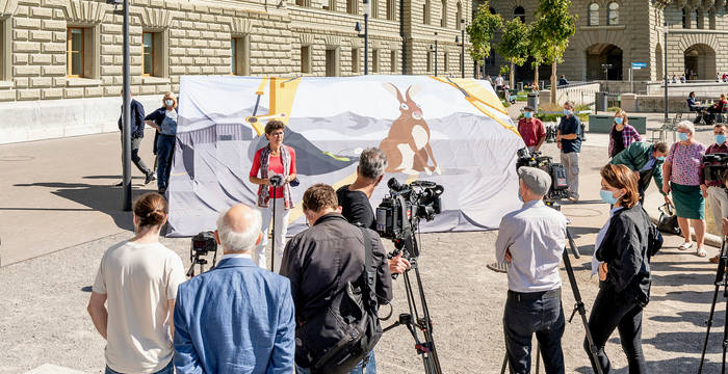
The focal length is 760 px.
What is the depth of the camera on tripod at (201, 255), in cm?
532.0
